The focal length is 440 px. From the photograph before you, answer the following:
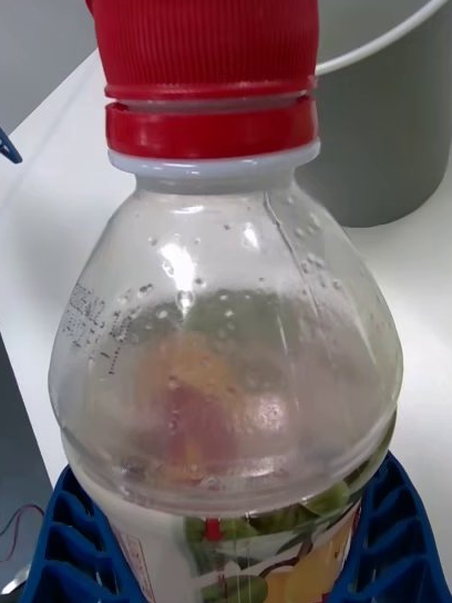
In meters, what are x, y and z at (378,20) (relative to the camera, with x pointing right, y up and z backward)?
(0.143, 0.265, -0.402)

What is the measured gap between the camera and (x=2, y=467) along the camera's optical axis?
5.684 ft

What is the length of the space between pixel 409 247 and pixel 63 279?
17.48 inches

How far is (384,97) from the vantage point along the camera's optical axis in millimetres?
266

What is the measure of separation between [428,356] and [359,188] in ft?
0.52

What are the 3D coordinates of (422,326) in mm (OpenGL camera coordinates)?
(176, -23, -386)

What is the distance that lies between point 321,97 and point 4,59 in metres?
0.81

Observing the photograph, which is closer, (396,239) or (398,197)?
(398,197)

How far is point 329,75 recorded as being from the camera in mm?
241

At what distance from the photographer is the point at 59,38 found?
2.688 feet

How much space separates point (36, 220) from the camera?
2.227 feet

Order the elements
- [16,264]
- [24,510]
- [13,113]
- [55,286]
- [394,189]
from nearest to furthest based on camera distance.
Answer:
1. [394,189]
2. [55,286]
3. [16,264]
4. [13,113]
5. [24,510]

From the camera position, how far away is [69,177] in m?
0.69

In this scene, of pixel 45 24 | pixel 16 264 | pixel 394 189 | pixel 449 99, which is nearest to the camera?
pixel 449 99

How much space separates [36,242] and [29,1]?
0.46 metres

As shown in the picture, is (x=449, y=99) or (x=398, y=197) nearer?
(x=449, y=99)

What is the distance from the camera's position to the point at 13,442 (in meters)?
1.77

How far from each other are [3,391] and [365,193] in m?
1.92

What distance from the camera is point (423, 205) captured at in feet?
1.40

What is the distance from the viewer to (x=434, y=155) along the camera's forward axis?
363mm

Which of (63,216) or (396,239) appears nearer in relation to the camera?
(396,239)

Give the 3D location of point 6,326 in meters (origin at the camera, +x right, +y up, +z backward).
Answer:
(-0.313, -0.036, -0.620)

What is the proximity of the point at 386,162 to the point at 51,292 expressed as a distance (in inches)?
18.34
